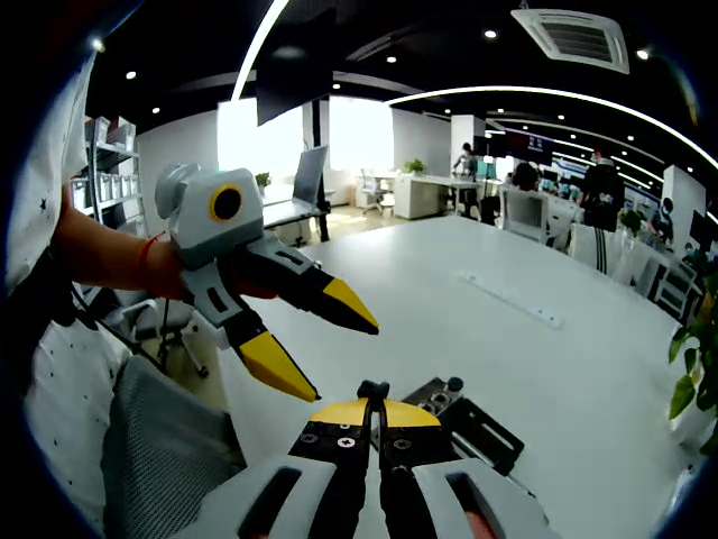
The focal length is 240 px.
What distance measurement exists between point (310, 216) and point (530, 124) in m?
7.076

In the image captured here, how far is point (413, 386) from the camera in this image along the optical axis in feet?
1.034

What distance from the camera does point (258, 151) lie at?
3.381 metres

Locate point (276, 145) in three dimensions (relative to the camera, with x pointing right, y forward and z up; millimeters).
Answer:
(-1666, 3501, 2552)

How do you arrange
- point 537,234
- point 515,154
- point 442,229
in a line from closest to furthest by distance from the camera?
point 442,229, point 537,234, point 515,154

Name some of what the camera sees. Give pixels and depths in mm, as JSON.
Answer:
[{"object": "vise", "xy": [466, 423], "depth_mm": 224}]

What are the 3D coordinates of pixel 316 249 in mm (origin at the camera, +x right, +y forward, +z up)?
(-174, 772, 124)

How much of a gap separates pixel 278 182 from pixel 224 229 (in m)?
4.374

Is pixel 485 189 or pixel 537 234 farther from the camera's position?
pixel 485 189

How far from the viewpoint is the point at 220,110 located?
2.652m

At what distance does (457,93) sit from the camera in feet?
12.497

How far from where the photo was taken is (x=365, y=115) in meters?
4.250

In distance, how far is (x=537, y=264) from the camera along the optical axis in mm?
678

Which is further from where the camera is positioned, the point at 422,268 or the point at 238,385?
the point at 422,268

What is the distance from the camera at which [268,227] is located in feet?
2.417

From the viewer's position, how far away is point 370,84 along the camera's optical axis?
3.486 m

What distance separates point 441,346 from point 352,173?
5.029 meters

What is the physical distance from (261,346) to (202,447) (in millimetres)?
223
